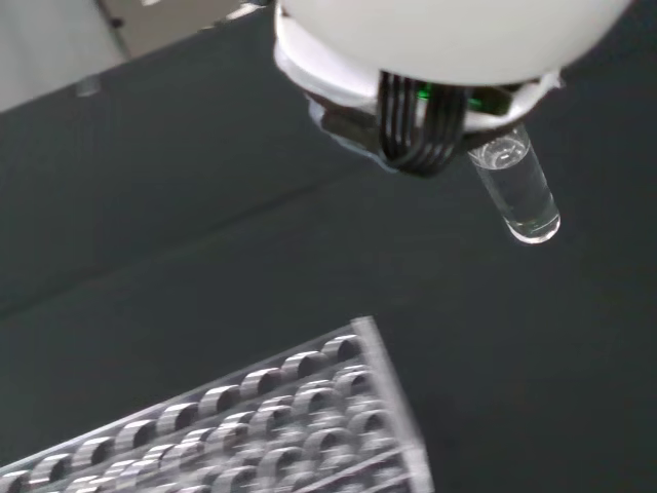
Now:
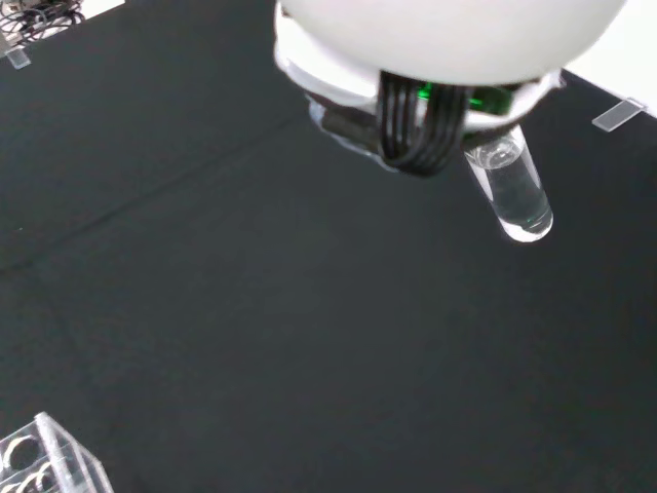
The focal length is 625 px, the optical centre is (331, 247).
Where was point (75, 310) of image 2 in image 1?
[358, 236]
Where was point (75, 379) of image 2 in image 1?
[362, 298]
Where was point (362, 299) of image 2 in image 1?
out of view
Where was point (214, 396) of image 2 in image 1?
[502, 336]
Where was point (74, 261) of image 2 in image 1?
[355, 191]
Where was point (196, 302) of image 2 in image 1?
[479, 243]
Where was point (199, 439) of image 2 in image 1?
[489, 373]
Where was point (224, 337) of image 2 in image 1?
[510, 281]
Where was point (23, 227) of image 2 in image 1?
[306, 156]
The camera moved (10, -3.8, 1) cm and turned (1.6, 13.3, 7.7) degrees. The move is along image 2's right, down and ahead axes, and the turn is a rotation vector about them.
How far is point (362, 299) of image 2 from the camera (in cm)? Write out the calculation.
Same point in image 1: out of view, so can't triangulate
Depth ≈ 45.6 cm
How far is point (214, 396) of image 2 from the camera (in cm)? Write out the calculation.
Same point in image 1: (502, 336)
Lens distortion: small
With the camera's turn undone = (502, 336) rotated by (-1.6, -13.3, -7.7) degrees = (365, 337)
Disparity in x = 365 - 214 = 151 px
Pixels from centre = 365 - 331 = 34 px
Depth = (focal length × move right - pixels from centre × move ahead) / disparity = (625 × 10 - 34 × 1) / 151 = (6250 - 34) / 151 = 6216 / 151 = 41.2 cm
